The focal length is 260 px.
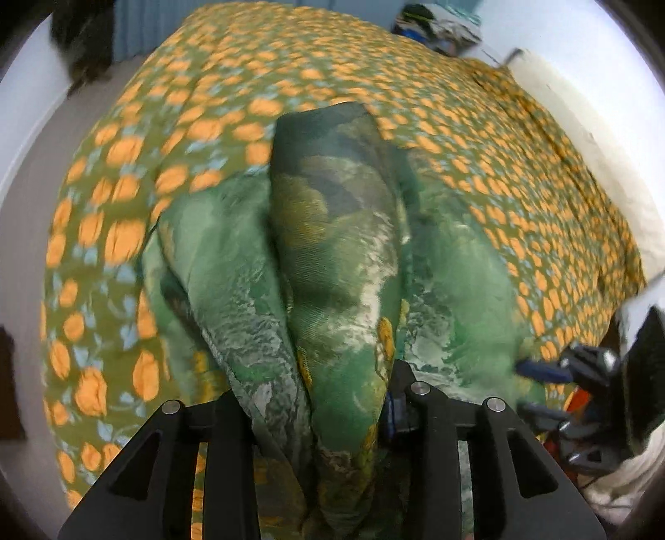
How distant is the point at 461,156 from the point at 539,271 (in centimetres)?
30.0

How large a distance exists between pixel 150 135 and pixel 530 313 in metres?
0.644

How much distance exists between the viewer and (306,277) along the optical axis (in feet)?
0.258

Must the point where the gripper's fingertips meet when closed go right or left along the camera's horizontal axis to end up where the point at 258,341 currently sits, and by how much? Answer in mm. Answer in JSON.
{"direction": "left", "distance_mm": 23}

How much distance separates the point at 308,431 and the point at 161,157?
1.098ft

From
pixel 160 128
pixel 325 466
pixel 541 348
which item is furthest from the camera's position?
pixel 541 348

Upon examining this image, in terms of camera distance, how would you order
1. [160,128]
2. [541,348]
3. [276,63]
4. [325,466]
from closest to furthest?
[325,466], [160,128], [541,348], [276,63]

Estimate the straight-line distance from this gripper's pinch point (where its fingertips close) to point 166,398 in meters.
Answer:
0.158

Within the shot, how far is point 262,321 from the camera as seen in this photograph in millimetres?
82

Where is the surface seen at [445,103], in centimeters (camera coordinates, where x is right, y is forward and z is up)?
(35.6, 60.7, 53.1)

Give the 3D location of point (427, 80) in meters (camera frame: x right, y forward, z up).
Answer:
(0.339, 0.663, 0.682)

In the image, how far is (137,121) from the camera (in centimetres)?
23.9

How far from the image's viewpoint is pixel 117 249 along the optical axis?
19.2 cm

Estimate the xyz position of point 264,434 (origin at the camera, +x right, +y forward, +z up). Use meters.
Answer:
(-0.020, 0.064, -0.048)

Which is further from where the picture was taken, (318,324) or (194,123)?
(194,123)

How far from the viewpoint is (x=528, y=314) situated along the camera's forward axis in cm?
33.4

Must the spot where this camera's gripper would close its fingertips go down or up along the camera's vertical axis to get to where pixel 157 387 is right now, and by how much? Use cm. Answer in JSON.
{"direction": "down", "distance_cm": 6.0}

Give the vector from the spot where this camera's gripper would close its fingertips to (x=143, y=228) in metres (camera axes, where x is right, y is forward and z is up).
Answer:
(-0.193, 0.081, 0.083)

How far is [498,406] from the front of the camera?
2.42 inches

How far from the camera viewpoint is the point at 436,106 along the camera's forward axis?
0.558 meters

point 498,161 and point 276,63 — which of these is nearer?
point 276,63

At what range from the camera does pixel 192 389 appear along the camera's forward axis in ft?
0.556

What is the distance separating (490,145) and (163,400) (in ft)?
3.002

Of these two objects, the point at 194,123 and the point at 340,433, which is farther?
the point at 194,123

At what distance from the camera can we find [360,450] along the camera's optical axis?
6.2 centimetres

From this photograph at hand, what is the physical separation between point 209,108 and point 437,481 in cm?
44.3
